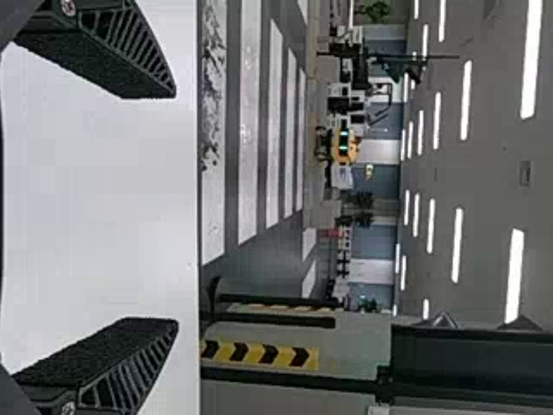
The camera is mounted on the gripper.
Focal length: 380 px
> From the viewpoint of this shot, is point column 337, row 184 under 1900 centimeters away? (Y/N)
Y
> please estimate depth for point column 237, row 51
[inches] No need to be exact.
About 118 inches
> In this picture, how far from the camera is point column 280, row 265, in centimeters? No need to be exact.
About 490 centimeters
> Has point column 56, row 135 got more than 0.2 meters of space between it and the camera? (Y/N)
Y
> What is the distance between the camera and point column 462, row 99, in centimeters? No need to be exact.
About 638 centimeters
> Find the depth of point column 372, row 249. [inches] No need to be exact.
About 437 inches
